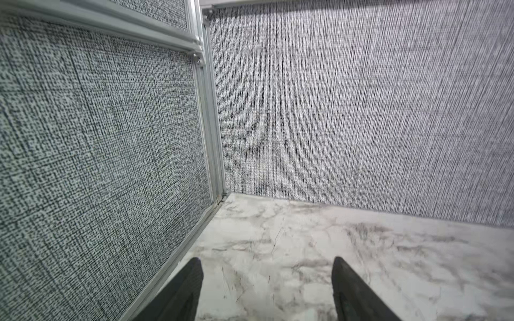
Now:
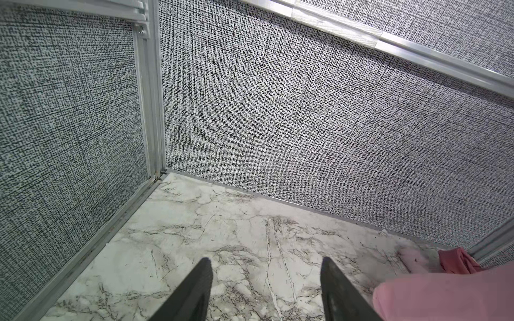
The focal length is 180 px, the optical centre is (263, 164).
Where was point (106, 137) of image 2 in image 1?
[176, 157]
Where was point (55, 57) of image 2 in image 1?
[137, 81]
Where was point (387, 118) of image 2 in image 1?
[490, 62]
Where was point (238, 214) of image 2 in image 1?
[310, 225]
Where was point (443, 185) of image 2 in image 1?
out of view
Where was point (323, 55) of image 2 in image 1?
[377, 19]
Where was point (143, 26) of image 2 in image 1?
[200, 55]
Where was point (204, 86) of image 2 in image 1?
[254, 97]
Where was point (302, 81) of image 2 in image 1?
[357, 56]
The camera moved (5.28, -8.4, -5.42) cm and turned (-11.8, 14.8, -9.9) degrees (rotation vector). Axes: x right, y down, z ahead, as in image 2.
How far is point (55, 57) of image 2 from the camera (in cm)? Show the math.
Same point in image 1: (137, 81)
Lens distortion: small, but non-square pixels can throw off triangulation
Depth by eye ≈ 27.1 cm
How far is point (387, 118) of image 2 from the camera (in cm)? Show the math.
Same point in image 1: (490, 62)
Lens distortion: small, but non-square pixels can throw off triangulation
Depth by eye ≈ 48.3 cm
